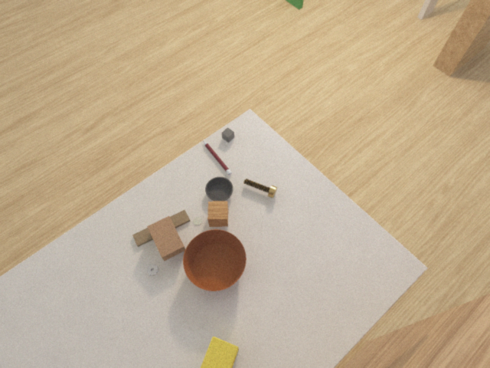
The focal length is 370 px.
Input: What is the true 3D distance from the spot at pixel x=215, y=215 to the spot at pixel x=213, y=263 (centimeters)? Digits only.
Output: 10.8
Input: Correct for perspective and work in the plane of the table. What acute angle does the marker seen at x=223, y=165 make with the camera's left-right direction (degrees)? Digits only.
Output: 54
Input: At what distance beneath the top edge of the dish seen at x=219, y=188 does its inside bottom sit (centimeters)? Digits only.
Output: 1.7
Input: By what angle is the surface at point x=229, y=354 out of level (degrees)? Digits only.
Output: 0
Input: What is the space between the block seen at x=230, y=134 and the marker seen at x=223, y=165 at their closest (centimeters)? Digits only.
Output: 4.3
